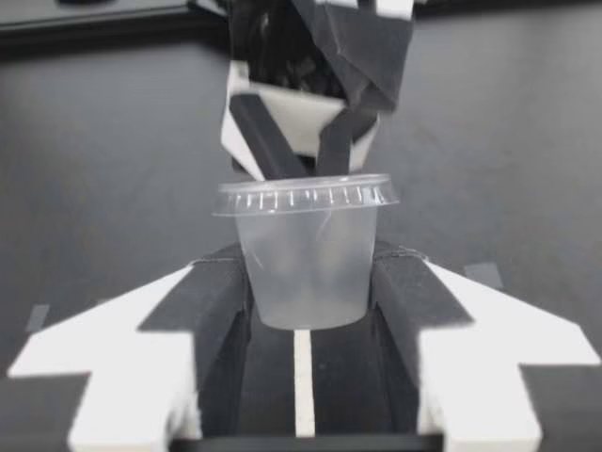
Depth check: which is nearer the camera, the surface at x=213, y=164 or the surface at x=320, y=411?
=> surface at x=320, y=411
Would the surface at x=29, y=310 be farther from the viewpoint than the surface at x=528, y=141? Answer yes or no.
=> no
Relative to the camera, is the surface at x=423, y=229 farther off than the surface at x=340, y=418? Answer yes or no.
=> yes
